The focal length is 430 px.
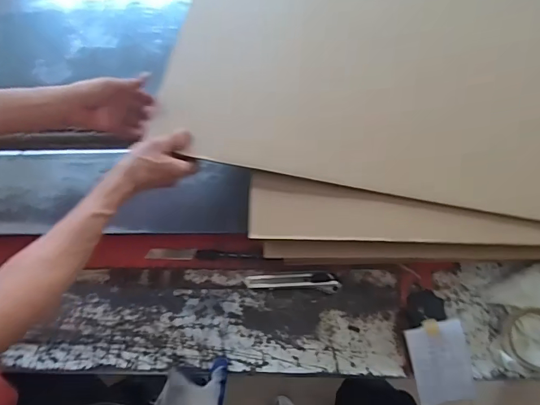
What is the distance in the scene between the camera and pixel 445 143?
1.844ft

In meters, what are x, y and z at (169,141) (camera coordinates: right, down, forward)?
(-0.126, -0.076, 0.544)

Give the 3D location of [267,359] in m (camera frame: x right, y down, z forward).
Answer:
(-0.004, 0.223, 0.606)

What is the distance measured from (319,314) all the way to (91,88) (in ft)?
1.414

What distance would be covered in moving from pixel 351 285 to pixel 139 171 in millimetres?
341

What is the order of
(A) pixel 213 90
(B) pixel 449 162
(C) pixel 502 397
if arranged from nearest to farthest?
(B) pixel 449 162, (A) pixel 213 90, (C) pixel 502 397

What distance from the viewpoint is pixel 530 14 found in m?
0.480

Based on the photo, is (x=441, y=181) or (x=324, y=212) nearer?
(x=441, y=181)

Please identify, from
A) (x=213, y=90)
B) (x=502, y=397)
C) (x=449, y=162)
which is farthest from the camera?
(x=502, y=397)

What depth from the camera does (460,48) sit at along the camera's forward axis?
0.543 meters

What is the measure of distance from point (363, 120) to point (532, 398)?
87.4cm

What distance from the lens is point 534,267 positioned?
2.027ft

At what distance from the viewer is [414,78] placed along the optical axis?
1.908ft

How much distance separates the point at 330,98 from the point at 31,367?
0.566 meters

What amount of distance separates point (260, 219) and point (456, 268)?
0.299 metres

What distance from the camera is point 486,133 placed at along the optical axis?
532mm

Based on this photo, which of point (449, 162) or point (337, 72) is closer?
point (449, 162)

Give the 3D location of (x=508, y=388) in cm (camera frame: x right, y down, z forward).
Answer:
(58.2, 45.5, 103.8)

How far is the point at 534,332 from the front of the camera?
1.888ft

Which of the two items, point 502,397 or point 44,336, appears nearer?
point 44,336

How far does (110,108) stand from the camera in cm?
57.7

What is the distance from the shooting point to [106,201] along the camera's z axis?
495 millimetres

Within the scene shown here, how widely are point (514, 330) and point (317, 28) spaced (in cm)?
50.1
